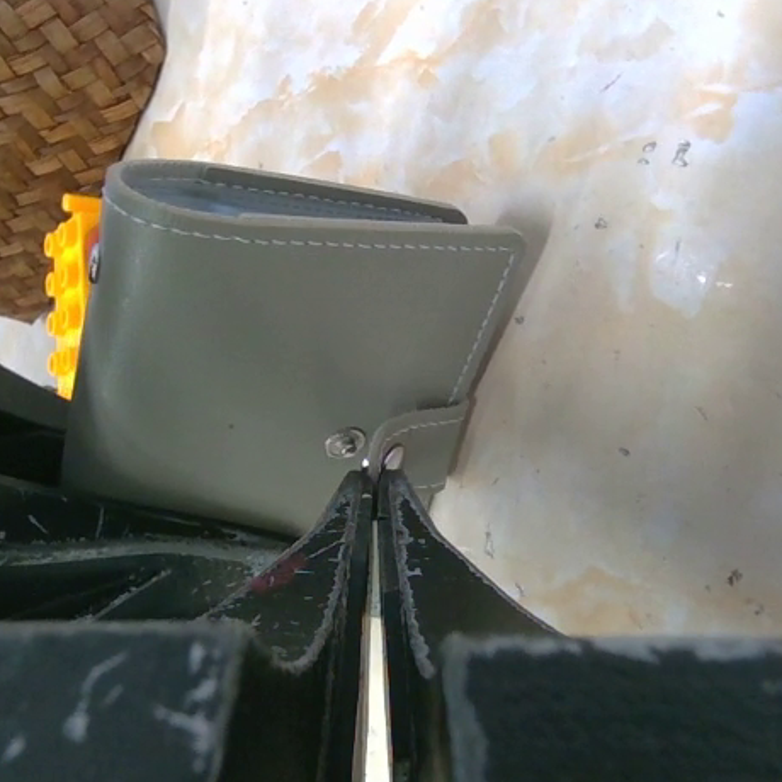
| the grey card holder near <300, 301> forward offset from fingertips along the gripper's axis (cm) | 1 |
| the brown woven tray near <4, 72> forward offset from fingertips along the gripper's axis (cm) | 17 |
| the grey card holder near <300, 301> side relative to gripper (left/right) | left |
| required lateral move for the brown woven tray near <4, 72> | left |
